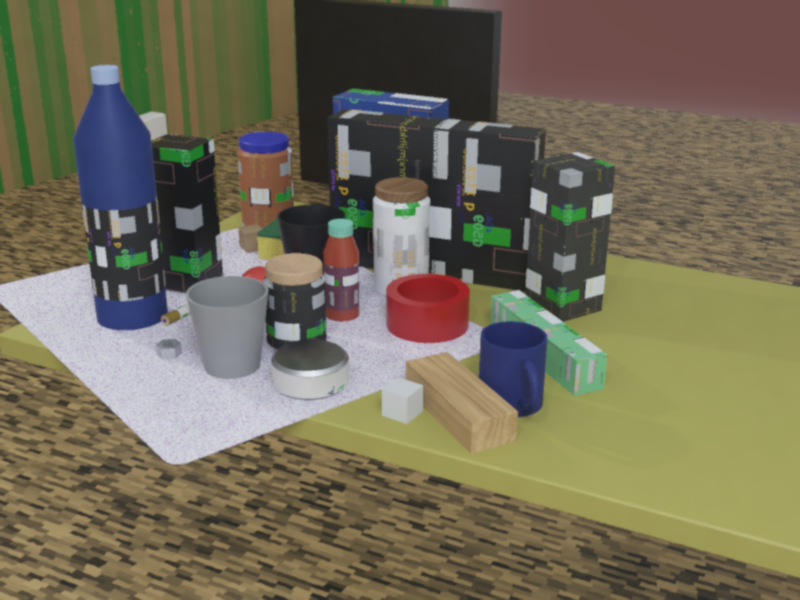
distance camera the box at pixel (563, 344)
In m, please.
~1.11 metres
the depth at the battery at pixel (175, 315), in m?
~1.26 metres
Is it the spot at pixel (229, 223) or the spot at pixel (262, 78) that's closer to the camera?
the spot at pixel (229, 223)
